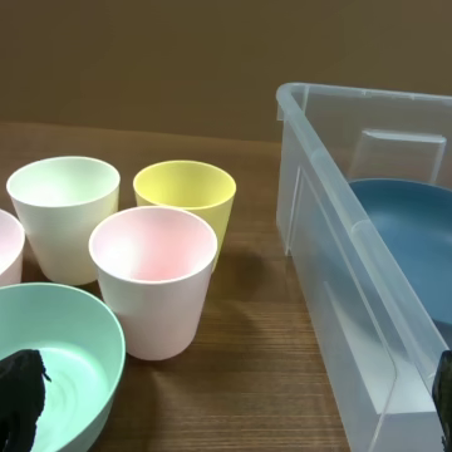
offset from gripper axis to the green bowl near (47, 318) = left: 0.126 meters, down: 0.096 meters
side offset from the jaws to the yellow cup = left: 0.049 meters
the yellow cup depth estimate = 0.341 meters
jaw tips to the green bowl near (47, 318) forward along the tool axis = 0.138 meters
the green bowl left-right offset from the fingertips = left: 0.126 meters
